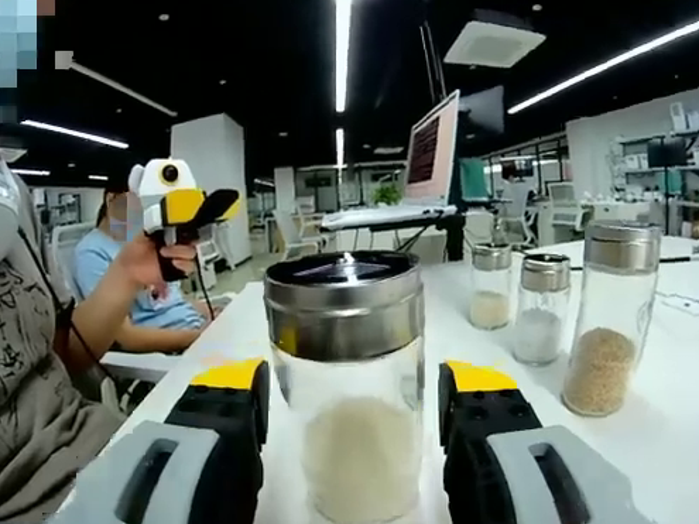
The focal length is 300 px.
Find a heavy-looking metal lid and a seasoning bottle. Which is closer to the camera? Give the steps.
Heavy-looking metal lid: at (345, 307), depth ≈ 7.8 cm
Seasoning bottle: at (542, 308), depth ≈ 19.5 cm
Depths: 7.8 < 19.5
Answer: heavy-looking metal lid
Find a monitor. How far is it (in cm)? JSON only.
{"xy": [432, 139], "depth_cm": 67.9}
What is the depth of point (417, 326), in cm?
8.8
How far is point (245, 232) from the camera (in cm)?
518.0
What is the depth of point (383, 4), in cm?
228.4
